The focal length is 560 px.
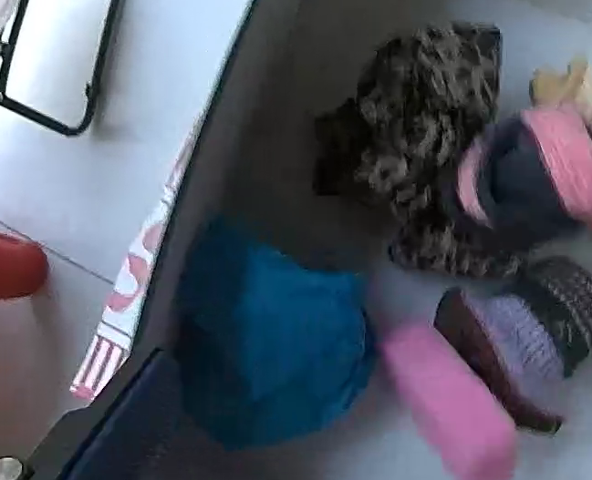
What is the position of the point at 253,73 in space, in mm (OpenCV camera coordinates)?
(-17, -60, 199)

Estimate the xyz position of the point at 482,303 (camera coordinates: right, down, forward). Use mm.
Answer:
(75, 27, 219)

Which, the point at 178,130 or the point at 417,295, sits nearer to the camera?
the point at 417,295

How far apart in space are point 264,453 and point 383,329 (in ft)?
0.256

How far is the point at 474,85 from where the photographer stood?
224 mm

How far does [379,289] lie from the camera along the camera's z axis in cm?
25.0

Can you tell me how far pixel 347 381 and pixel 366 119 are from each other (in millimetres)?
103

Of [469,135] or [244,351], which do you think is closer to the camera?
[244,351]

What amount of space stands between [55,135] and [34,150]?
4.4cm

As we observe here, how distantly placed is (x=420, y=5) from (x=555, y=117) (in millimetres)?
111

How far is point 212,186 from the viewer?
0.610 feet

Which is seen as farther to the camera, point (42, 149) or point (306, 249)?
point (42, 149)

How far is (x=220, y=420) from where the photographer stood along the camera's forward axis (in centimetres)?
20.3

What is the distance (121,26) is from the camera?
0.843 meters

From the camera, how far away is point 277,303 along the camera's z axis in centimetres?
18.5

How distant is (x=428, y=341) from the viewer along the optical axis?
22.0 cm

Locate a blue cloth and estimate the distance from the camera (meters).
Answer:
(274, 345), 0.186 meters

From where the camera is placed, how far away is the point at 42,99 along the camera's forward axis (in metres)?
0.828

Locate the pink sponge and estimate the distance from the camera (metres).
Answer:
(450,421), 0.192 metres

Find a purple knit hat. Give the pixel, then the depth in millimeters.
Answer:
[519,331], 207 millimeters
